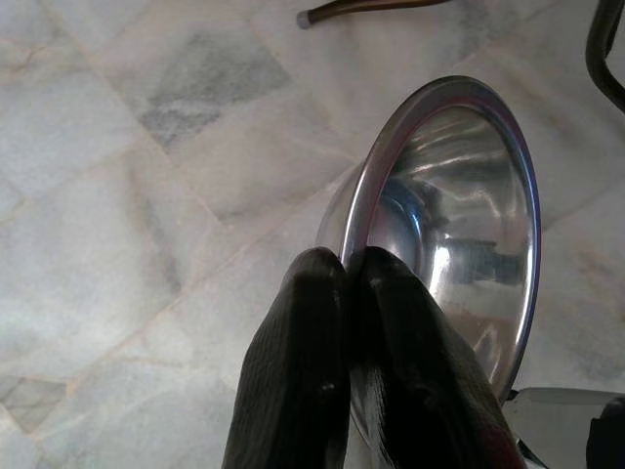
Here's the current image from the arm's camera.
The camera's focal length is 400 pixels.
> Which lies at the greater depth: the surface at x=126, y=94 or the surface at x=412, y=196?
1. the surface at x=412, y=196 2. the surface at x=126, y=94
2
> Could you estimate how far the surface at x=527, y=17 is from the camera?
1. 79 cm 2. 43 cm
1
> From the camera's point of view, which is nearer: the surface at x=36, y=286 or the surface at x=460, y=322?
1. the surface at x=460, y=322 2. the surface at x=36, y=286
1
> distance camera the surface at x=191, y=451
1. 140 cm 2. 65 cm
2
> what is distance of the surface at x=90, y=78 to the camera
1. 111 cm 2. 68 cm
2
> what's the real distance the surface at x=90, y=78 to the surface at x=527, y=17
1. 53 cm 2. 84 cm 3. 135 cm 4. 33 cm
2
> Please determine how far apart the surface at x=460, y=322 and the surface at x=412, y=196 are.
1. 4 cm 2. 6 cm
2
